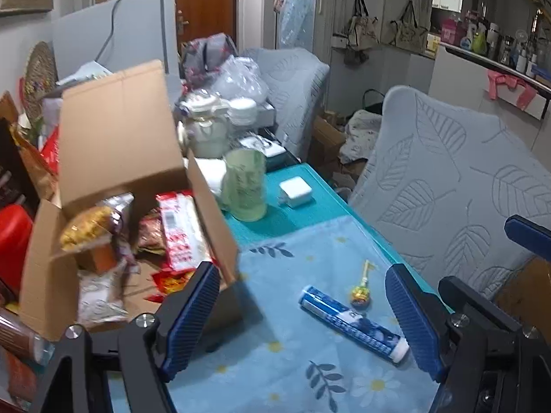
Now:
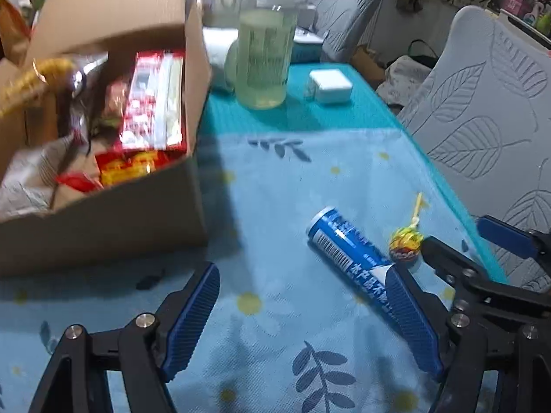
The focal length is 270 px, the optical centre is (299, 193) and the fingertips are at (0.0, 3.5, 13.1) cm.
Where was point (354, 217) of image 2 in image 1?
[325, 287]
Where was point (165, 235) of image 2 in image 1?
[220, 319]
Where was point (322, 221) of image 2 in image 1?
[306, 294]
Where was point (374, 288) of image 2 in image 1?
[341, 325]
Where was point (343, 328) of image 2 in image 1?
[329, 349]
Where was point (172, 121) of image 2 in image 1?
[202, 248]
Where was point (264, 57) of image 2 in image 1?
[248, 189]
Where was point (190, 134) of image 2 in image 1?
[226, 259]
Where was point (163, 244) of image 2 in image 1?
[218, 324]
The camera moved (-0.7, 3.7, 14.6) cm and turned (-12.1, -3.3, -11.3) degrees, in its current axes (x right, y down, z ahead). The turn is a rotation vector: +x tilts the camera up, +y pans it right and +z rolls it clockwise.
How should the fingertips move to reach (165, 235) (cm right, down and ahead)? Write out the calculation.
Same point in image 1: (220, 319)
Lens distortion: large, but it mostly cancels out here
Without the rotation = (220, 319) rotated by (12.1, 3.3, 11.3) degrees = (225, 239)
Disparity in x = 225 - 165 = 60 px
Pixels from centre = 225 - 299 = -74 px
Depth = (focal length * move right - pixels from centre * move ahead) / disparity = (270 * (-0.7) - (-74) * 14.6) / 60 = (-189 - (-1080.4)) / 60 = 891.4 / 60 = 14.9 cm
Right of the camera: about -8.2 cm
Down from the camera: about 2.6 cm
From the fingertips = (right, down, depth) - fingertips = (-8.2, 2.6, 14.9) - (0.0, 3.5, 13.1) = (-8.2, -0.9, 1.8) cm
Would the fingertips close on that exact spot? no
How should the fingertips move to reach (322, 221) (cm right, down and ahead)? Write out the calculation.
Same point in image 1: (306, 294)
Lens distortion: too large to triangulate
Depth by eye: about 18.5 cm
Right of the camera = (x - centre x) * depth / focal length = (322 - 299) * 18.5 / 270 = 1.6 cm
Down from the camera = (y - centre y) * depth / focal length = (221 - 193) * 18.5 / 270 = 1.9 cm
From the fingertips = (right, down, depth) - fingertips = (1.6, 1.9, 18.5) - (0.0, 3.5, 13.1) = (1.6, -1.6, 5.4) cm
Would the fingertips close on that exact spot? no
